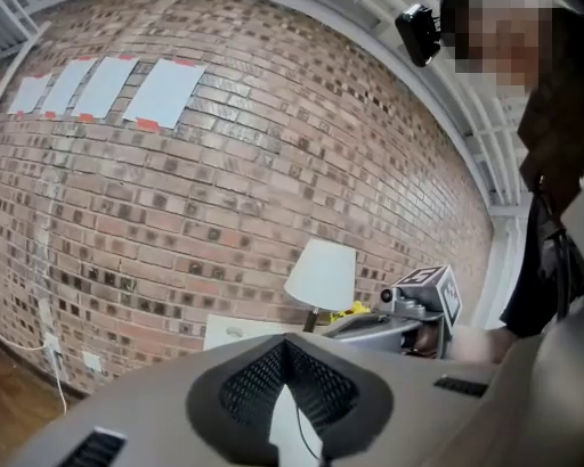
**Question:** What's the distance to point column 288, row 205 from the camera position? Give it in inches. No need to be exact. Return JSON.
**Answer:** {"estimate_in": 24}

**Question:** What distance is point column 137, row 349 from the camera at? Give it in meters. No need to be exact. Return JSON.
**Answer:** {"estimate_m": 0.41}

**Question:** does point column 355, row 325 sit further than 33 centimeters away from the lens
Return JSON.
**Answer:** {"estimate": false}

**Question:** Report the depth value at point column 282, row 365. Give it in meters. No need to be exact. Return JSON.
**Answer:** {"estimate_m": 0.09}

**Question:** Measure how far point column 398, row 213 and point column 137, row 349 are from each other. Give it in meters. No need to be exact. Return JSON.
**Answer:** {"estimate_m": 1.32}

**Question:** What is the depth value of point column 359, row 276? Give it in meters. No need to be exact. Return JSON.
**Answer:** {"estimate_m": 0.76}

